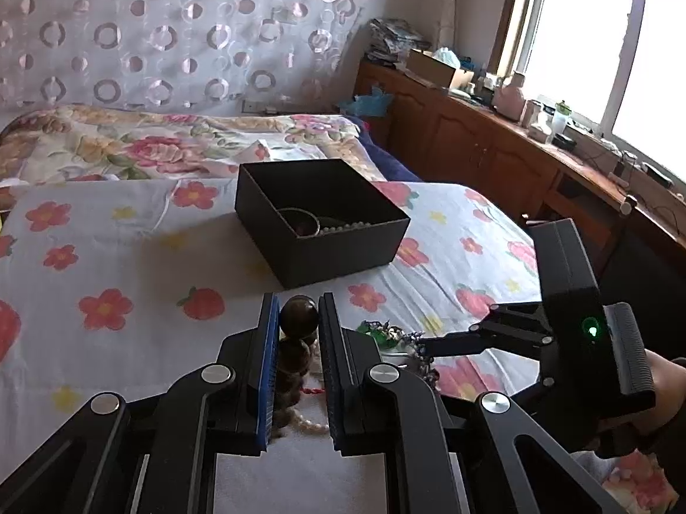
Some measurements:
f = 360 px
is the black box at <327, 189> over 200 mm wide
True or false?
False.
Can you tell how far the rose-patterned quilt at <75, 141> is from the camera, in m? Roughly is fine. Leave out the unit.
0.97
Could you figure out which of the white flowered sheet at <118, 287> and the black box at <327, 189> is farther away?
black box
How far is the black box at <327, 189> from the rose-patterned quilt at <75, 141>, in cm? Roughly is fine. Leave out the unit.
94
